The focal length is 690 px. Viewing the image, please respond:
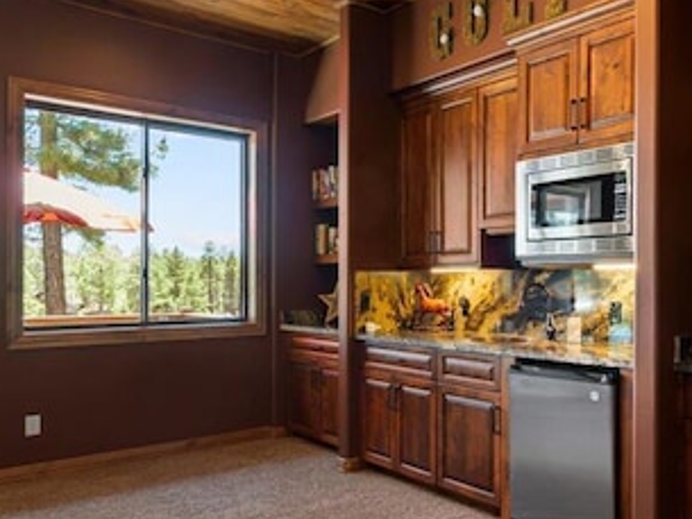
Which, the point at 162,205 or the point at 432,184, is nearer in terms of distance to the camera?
the point at 432,184

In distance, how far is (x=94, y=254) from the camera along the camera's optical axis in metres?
5.07

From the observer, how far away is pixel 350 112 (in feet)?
15.1

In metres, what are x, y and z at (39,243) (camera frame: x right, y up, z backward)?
(-1.87, 0.08, -4.90)

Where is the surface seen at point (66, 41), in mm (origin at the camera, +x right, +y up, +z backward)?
(-1683, 1355, -4923)

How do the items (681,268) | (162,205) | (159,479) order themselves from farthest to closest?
(162,205) → (159,479) → (681,268)

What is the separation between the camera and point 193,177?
547cm

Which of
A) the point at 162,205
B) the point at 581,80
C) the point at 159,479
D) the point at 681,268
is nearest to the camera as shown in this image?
the point at 681,268

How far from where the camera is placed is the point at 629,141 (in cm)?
290

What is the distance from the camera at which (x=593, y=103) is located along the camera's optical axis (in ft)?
10.1

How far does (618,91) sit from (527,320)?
1.51m

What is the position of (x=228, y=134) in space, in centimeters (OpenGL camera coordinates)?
(-83, 93, -562)

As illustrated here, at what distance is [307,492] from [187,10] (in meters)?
3.28

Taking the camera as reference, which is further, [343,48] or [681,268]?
[343,48]

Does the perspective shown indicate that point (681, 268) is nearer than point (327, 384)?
Yes

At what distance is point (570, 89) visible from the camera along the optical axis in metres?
3.22

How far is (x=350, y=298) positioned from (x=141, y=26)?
2.37 m

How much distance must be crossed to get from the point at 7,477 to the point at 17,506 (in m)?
0.58

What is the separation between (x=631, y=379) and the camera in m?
2.62

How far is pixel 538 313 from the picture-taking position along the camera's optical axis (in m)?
3.90

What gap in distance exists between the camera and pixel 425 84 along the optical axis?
4.47 meters

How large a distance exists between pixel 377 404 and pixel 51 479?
6.69 feet

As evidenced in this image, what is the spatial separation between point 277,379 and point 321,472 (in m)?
1.29
